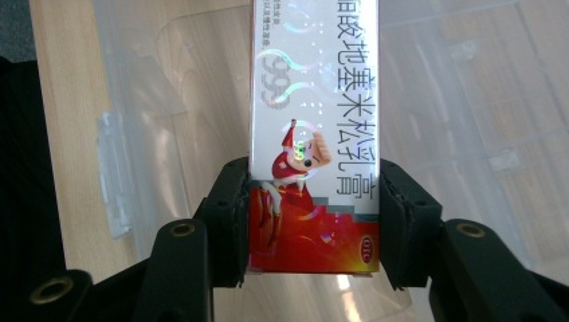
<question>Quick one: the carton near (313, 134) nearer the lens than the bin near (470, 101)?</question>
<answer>Yes</answer>
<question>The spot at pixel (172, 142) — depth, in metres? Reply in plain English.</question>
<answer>The spot at pixel (172, 142) sits 0.252 metres from the camera.</answer>
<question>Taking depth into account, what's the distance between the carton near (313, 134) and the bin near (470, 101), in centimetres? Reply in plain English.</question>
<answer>Measured point to point, the carton near (313, 134) and the bin near (470, 101) are 26.2 centimetres apart.</answer>
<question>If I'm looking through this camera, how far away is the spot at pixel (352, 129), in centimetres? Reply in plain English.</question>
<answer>The camera sees the spot at pixel (352, 129) at a depth of 9.0 centimetres.</answer>
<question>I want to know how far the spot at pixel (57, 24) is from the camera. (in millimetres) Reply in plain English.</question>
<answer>The estimated depth of the spot at pixel (57, 24) from the camera is 261 millimetres.</answer>
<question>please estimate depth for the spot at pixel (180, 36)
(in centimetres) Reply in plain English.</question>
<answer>The spot at pixel (180, 36) has a depth from the camera of 26.9 centimetres.</answer>
